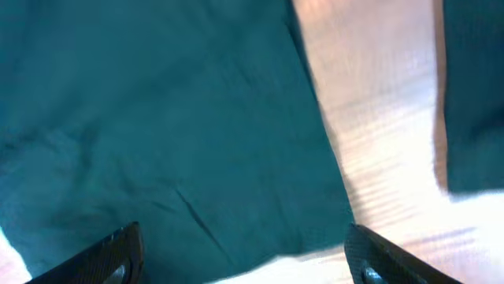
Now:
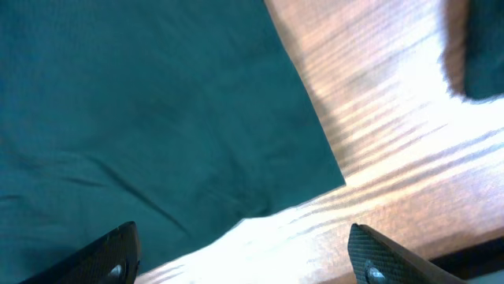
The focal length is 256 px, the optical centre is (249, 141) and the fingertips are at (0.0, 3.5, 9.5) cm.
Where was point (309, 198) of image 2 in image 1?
[332, 247]
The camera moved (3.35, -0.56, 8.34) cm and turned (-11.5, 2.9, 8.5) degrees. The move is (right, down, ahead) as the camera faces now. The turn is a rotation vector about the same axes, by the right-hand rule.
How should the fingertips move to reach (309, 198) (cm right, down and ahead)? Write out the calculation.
Match in image 1: (332, 247)
Lens distortion: small
Corrected for the turn = (332, 247) rotated by (11.5, -2.9, -8.5) degrees = (324, 178)
Parallax in y = 178 - 198 = -20 px
Pixels from centre = 178 - 141 = 37 px
Depth = (focal length * move down - pixels from centre * move ahead) / parallax = (256 * (-0.56) - 37 * 8.34) / (-20) = (-143.36 - 308.58) / (-20) = -451.94 / (-20) = 22.6 cm
Right of the camera = (x - centre x) * depth / focal length = (309 - 249) * 22.6 / 256 = 5.3 cm
Down from the camera = (y - centre y) * depth / focal length = (198 - 141) * 22.6 / 256 = 5.0 cm
From the fingertips = (right, down, depth) - fingertips = (5.3, 5.0, 22.6) - (0.0, 3.5, 9.5) = (5.3, 1.5, 13.1) cm
Would the fingertips close on that exact spot? no
